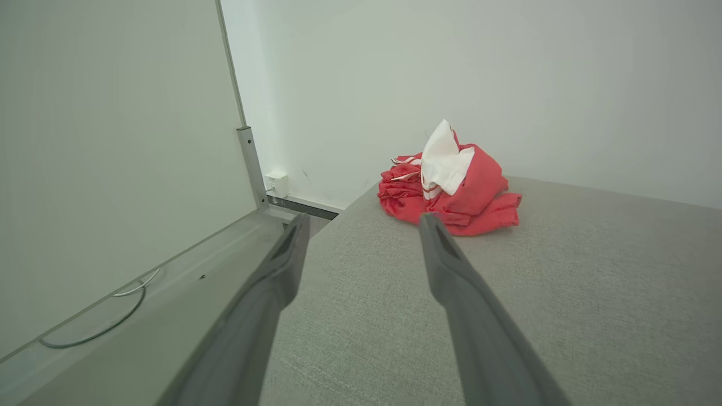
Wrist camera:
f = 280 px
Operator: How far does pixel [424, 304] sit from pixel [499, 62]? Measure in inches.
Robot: 24.0
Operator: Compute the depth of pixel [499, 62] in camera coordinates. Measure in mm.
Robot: 611
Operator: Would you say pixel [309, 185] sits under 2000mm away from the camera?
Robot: yep
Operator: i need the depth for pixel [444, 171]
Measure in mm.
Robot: 345
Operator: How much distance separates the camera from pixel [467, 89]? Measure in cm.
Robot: 66.4
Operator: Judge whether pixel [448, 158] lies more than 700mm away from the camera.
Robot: nope
